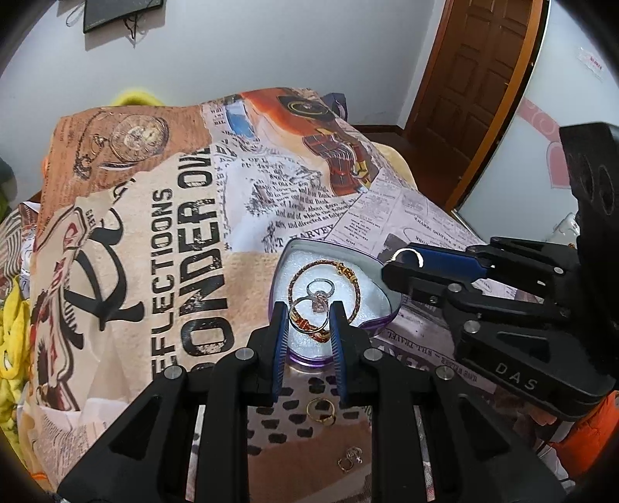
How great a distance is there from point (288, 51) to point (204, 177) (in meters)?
1.273

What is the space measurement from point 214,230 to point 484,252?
8.60 inches

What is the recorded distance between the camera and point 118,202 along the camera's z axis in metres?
0.189

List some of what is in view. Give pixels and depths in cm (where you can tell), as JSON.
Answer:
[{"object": "heart-shaped tin", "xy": [389, 298], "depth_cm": 17.0}, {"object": "bracelet", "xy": [358, 288]}]

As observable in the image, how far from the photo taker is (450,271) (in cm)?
12.8

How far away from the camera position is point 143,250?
18.1 cm

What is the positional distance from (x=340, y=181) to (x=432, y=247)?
8.34 inches

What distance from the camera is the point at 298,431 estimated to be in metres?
0.122

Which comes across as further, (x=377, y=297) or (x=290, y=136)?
(x=290, y=136)

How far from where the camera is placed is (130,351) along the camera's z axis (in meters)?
0.122

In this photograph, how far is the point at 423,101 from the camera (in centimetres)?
154.4

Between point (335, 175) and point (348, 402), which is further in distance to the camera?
point (335, 175)

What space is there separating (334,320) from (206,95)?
134.3cm

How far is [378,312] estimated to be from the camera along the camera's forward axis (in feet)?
0.531

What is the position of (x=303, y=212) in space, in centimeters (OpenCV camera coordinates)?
(-0.8, -4.1, 26.0)

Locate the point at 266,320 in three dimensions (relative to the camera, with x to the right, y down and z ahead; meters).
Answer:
(-0.034, 0.055, 0.177)

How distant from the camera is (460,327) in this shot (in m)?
0.077

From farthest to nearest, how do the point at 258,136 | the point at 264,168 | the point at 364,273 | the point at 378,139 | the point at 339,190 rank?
the point at 378,139 > the point at 258,136 > the point at 339,190 > the point at 264,168 > the point at 364,273
